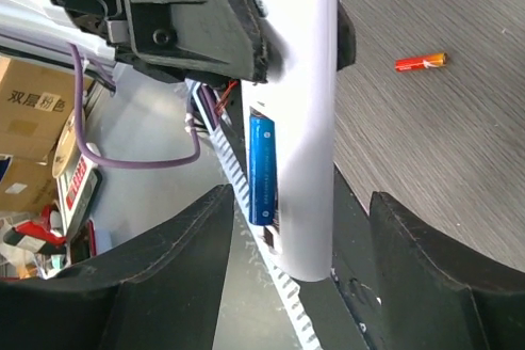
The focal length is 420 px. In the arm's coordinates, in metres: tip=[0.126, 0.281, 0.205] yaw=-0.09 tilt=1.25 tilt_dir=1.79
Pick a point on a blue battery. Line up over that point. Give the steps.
Blue battery: pixel (262, 129)
Going straight down, the gripper lands at: (300, 195)
Gap right in the image ≈ -0.004 m
Gap up in the image ≈ 0.021 m
Image right, in the arm's axes = (cos(yaw), sin(yaw)) = (cos(-0.09), sin(-0.09)) = (0.996, -0.090)
Image up, in the arm's axes = (-sin(yaw), cos(yaw)) = (0.090, 0.996)
Move = gap right × image right + gap up × image up = -0.004 × (0.996, -0.090) + 0.021 × (0.090, 0.996) = (-0.002, 0.021) m
Target = tip + move = (0.126, 0.281) + (-0.002, 0.021) = (0.124, 0.302) m
Distance to move = √((-0.002)² + 0.021²) = 0.021 m
Lined up before moving (within 0.02 m)? 0.021 ≥ 0.02, so no
